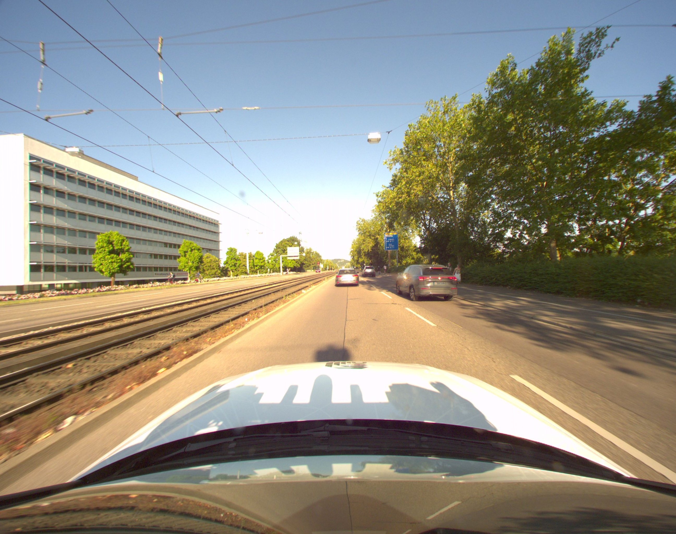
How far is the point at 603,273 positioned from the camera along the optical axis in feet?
31.6

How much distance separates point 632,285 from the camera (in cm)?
849

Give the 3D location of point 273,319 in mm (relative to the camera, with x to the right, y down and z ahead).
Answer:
(-2048, 1562, 7450)

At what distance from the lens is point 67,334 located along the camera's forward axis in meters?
7.16

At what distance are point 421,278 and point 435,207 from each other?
58.7ft

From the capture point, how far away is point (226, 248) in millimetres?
53409

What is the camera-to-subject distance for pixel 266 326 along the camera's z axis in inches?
257

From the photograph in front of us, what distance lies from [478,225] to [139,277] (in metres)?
75.7

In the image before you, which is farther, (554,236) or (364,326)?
(554,236)

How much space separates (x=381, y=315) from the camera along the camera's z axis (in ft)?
26.1

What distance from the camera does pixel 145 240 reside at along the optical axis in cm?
6563

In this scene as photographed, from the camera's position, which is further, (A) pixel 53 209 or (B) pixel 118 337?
(A) pixel 53 209

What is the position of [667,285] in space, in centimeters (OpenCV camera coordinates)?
(983, 61, 766)

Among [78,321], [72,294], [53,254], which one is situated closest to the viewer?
[78,321]

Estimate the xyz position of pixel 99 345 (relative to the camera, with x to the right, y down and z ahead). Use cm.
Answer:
(-512, 167, 533)

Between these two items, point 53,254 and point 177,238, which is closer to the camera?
point 53,254

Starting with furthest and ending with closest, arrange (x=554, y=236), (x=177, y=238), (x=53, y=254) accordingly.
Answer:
(x=177, y=238) → (x=53, y=254) → (x=554, y=236)

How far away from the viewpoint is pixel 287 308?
942cm

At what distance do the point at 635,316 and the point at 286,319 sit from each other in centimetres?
963

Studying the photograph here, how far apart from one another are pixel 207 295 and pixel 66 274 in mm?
52651

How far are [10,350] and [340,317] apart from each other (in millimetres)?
7809

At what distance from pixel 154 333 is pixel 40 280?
196 ft

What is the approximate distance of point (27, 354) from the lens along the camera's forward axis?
525 cm
